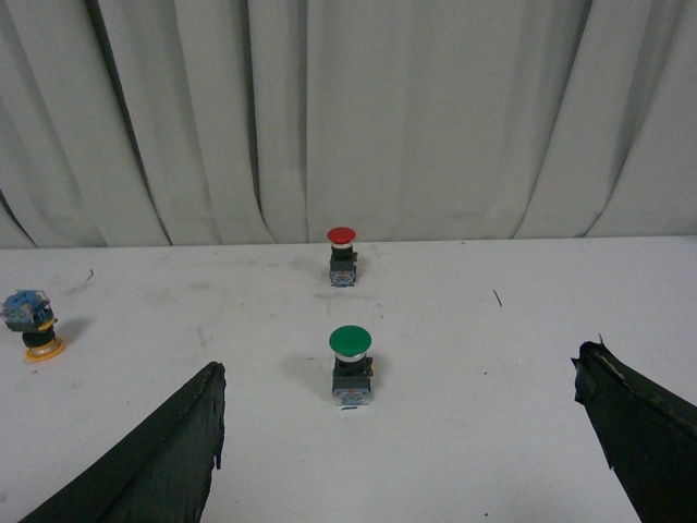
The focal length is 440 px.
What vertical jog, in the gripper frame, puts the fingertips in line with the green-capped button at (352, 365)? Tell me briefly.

Move the gripper 20.3 centimetres down.

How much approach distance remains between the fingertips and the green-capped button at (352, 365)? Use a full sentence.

The green-capped button at (352, 365) lies ahead of the gripper tips, along the gripper axis, by 21.9 centimetres.

